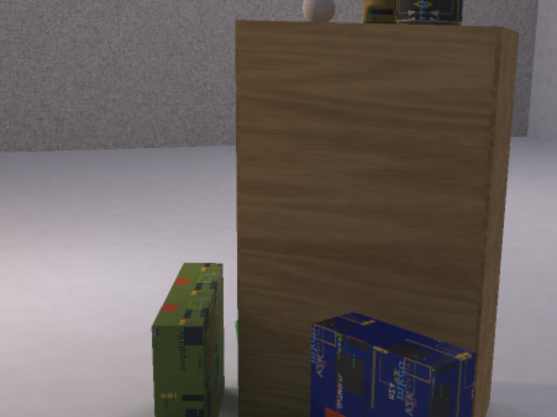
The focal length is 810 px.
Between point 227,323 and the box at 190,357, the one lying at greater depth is point 227,323.
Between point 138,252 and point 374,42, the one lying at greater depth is point 138,252.
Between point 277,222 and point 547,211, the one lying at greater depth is point 547,211.
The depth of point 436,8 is 0.87 m.
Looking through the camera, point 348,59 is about 0.90 m away.
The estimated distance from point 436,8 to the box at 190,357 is 0.46 m.
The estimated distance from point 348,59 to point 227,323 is 0.70 m.
